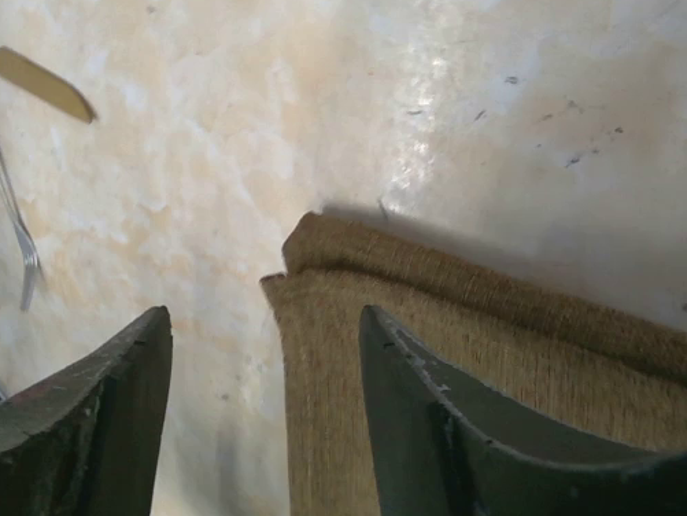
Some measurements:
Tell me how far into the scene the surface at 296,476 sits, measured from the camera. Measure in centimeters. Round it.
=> approximately 24 centimeters
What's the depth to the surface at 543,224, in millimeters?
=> approximately 157 millimeters
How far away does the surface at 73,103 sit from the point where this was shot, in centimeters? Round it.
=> approximately 28 centimeters
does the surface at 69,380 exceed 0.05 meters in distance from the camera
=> yes
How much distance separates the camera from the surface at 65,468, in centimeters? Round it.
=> approximately 7 centimeters
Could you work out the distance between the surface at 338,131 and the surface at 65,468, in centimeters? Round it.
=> approximately 14 centimeters
